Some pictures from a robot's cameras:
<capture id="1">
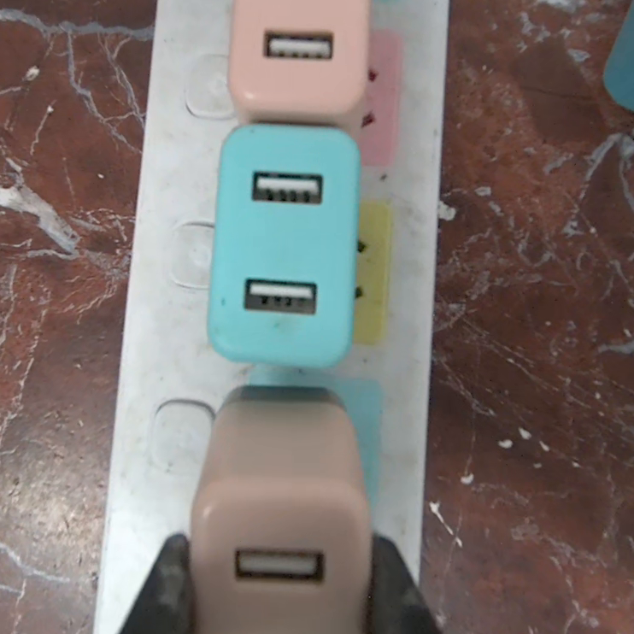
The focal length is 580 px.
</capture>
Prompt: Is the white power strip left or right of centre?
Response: left

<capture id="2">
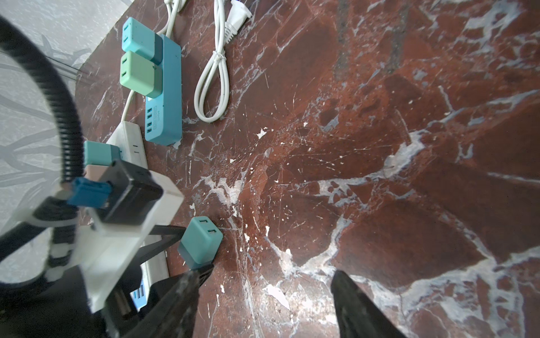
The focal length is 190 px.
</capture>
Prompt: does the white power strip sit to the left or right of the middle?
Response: left

